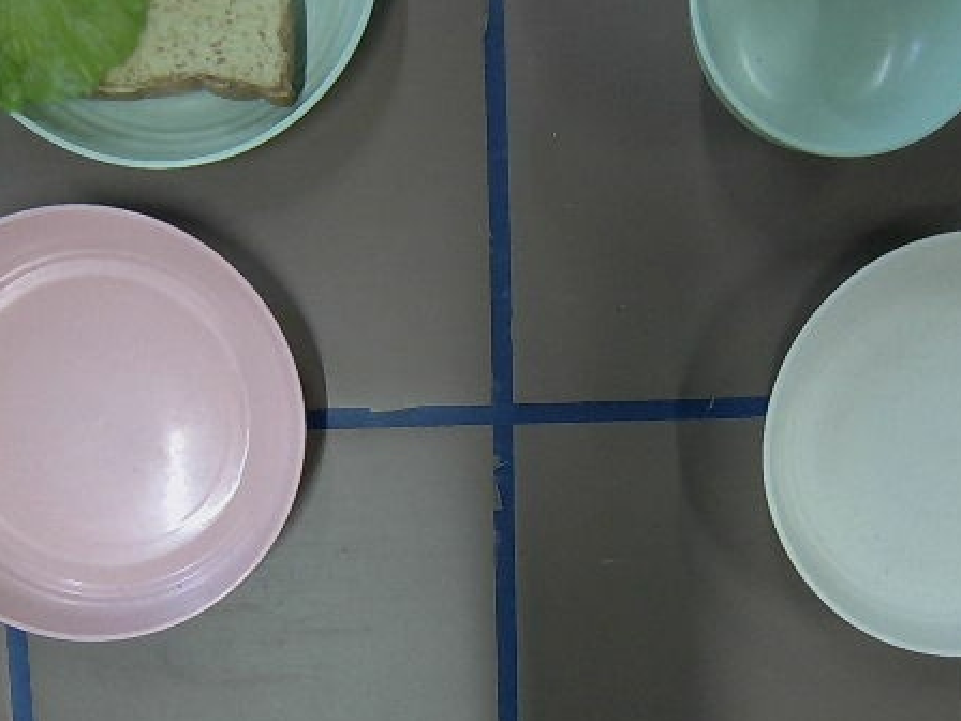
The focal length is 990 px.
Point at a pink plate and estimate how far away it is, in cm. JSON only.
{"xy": [86, 410], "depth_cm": 47.6}
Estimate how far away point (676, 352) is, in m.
0.483
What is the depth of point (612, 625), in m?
0.498
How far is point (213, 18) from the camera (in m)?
0.436
